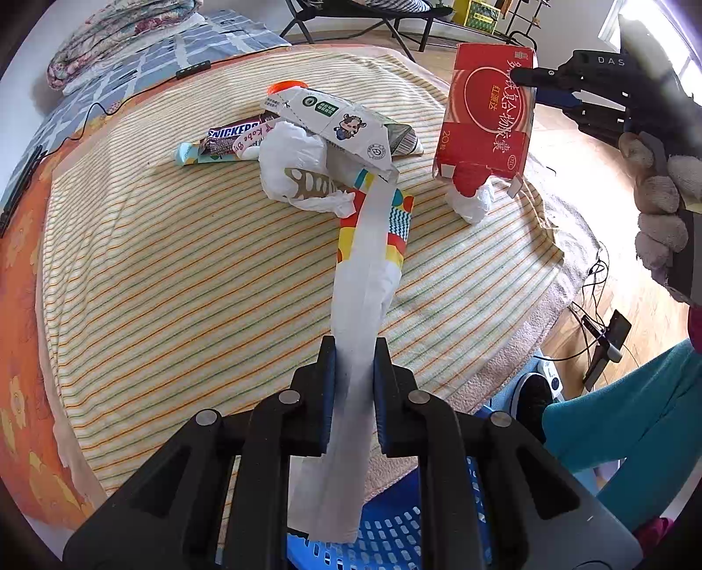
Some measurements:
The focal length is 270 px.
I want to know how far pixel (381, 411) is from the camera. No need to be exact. Roughly 8 centimeters.
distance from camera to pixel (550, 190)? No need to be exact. Roughly 29 centimeters.
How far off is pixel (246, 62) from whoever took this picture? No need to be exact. Roughly 30 centimeters.
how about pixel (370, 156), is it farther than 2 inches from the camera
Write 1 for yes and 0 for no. 1
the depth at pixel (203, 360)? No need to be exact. Roughly 15 centimeters.
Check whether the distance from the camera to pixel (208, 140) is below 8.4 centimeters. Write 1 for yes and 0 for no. 0
